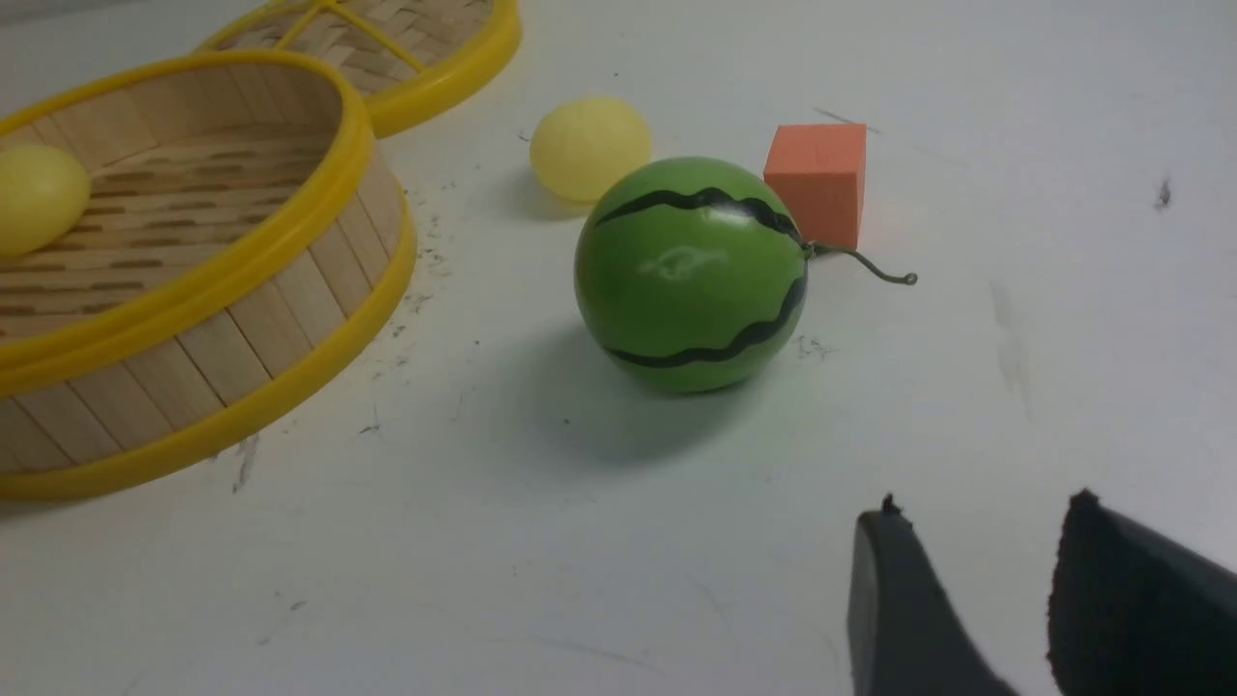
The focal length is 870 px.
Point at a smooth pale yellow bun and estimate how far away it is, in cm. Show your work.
Location: (590, 148)
Opposite edges: (540, 180), (635, 110)
Apparent size = sqrt((635 - 540)**2 + (180 - 110)**2) = 118 px
Physical size ~ 5.3 cm
Depth = focal length * physical size / apparent size = 870 * 5.3 / 118 = 39.1 cm
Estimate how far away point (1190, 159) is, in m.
0.350
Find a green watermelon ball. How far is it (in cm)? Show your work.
Location: (693, 249)
Opposite edges: (608, 191), (772, 355)
Apparent size = sqrt((772 - 608)**2 + (355 - 191)**2) = 232 px
Physical size ~ 7.3 cm
Depth = focal length * physical size / apparent size = 870 * 7.3 / 232 = 27.4 cm
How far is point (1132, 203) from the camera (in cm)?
33.7
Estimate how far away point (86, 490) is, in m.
0.319
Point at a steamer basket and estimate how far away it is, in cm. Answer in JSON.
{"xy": [213, 293], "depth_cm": 29.5}
